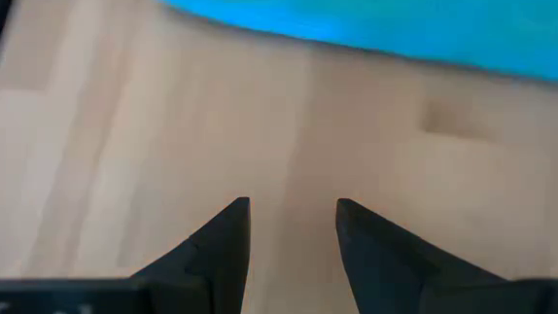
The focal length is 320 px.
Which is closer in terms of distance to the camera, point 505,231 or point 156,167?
point 505,231

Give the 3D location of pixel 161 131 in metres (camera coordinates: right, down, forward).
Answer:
(-0.055, -0.012, 0.146)

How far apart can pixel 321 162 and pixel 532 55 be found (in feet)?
0.272

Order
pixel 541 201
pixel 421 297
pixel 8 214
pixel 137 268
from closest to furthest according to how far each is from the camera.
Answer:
pixel 421 297 → pixel 541 201 → pixel 137 268 → pixel 8 214

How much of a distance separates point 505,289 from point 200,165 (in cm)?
11.7

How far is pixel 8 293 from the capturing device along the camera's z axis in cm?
3.3

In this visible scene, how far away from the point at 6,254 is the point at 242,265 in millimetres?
151

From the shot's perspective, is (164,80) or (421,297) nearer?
(421,297)

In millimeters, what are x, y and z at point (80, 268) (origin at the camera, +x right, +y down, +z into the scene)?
(-94, 53, 143)

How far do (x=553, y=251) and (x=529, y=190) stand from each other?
2.1cm

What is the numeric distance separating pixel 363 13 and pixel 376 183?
0.226 feet

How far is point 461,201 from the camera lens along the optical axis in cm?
11.4

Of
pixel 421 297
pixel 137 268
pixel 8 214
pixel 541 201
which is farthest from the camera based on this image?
pixel 8 214

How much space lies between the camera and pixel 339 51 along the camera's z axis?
0.438ft

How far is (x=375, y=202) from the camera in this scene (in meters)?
0.120

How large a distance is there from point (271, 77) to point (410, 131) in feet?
0.201

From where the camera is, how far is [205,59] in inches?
5.81

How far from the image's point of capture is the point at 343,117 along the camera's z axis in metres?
0.128

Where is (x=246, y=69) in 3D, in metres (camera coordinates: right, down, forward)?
(-0.015, -0.039, 0.142)

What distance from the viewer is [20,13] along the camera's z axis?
18.2cm

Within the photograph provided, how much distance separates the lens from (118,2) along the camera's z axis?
0.546 ft

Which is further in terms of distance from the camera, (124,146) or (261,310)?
(124,146)

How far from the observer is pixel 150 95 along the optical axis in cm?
15.1
